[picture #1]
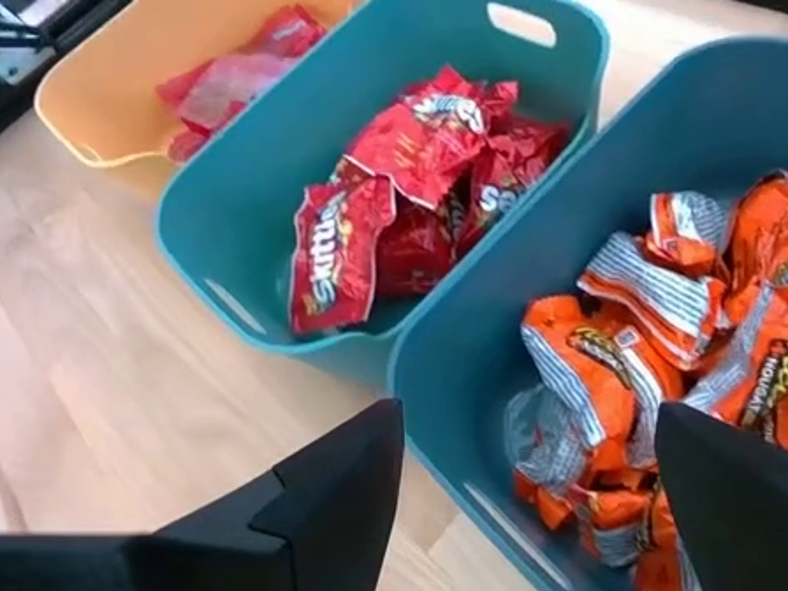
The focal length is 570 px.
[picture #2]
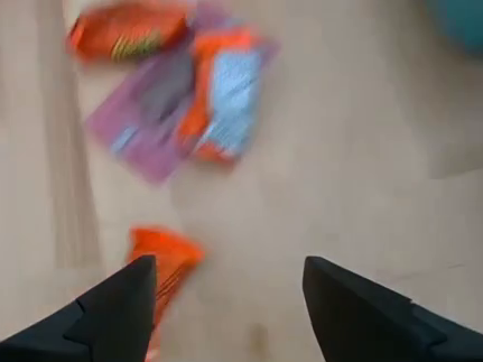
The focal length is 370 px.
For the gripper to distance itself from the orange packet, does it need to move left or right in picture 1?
Left
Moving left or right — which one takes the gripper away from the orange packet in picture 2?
Right
